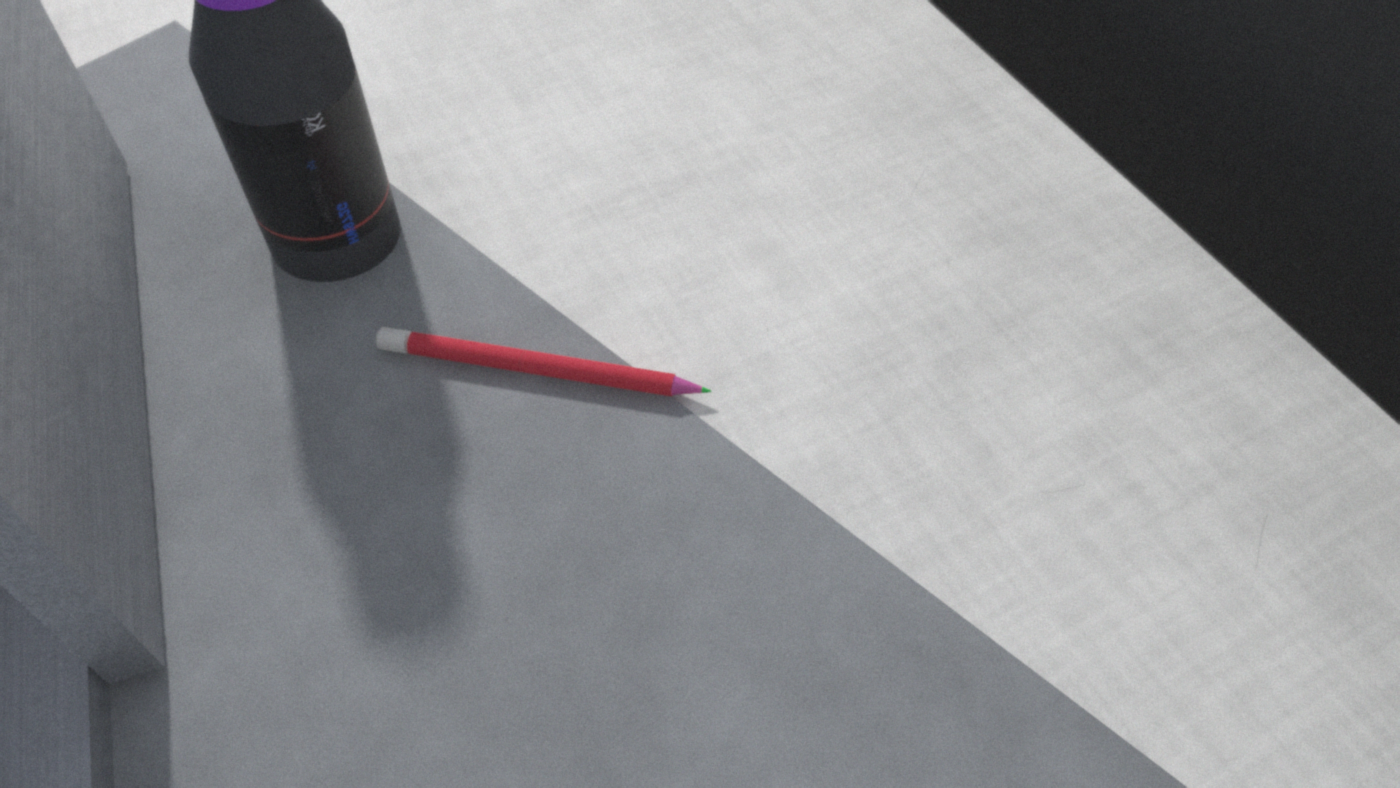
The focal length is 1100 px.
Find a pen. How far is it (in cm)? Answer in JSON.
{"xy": [535, 362], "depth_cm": 35.0}
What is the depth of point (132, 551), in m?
0.293
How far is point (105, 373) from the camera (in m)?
0.313
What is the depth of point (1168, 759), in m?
0.284
